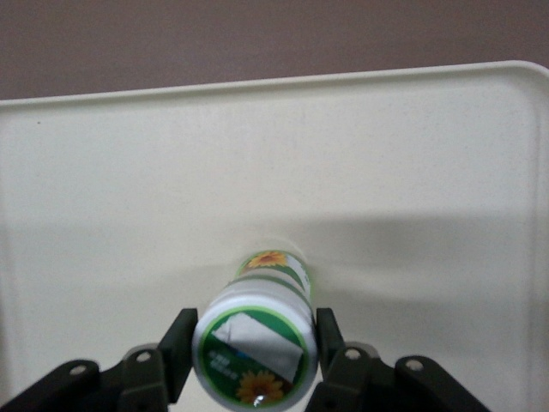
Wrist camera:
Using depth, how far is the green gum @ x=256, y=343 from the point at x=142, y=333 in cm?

Estimated: 13.7 centimetres.

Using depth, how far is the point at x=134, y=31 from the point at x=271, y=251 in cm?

Estimated: 16.9 centimetres.

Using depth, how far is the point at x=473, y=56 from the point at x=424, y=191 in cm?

Estimated: 8.5 centimetres.

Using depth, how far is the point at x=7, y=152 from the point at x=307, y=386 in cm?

Estimated: 24.8 centimetres.

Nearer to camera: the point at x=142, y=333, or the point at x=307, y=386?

It's the point at x=307, y=386.

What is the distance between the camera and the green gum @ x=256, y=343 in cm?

13.3 centimetres or so.

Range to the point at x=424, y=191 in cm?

I'd estimate 20.4 centimetres.

